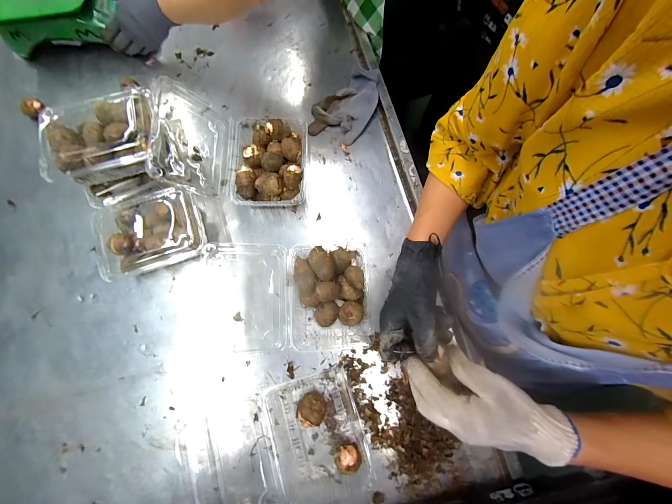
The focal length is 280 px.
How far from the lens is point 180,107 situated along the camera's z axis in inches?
23.19

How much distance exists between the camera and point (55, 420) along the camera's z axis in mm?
459

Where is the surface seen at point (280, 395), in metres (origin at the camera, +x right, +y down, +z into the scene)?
(-0.092, 0.239, 0.473)

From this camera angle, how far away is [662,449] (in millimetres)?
269

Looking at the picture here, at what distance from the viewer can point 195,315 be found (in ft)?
1.66

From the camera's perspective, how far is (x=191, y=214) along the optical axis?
0.49 metres

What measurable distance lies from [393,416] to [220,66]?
0.79 meters

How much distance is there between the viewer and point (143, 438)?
1.492 ft

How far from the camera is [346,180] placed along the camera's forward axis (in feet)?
1.85

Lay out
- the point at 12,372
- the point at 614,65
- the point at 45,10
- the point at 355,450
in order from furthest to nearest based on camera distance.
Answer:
1. the point at 45,10
2. the point at 12,372
3. the point at 355,450
4. the point at 614,65

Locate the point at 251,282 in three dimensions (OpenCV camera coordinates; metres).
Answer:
(-0.153, 0.055, 0.513)

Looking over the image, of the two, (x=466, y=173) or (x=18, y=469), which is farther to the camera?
(x=18, y=469)

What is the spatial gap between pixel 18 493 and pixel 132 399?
196 mm

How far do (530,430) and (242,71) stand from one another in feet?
2.59

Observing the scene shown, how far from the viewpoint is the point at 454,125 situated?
34.6 centimetres

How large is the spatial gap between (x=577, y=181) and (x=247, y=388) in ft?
1.65

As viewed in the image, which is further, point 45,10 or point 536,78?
point 45,10

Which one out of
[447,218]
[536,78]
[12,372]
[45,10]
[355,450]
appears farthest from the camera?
[45,10]

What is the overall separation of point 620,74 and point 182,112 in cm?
67.1

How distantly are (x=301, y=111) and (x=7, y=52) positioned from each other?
65.4 centimetres

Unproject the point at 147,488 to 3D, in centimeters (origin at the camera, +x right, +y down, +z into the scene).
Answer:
(-28.7, 36.0, 43.4)

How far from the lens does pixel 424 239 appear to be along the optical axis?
34.1cm

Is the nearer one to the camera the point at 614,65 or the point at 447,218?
the point at 614,65
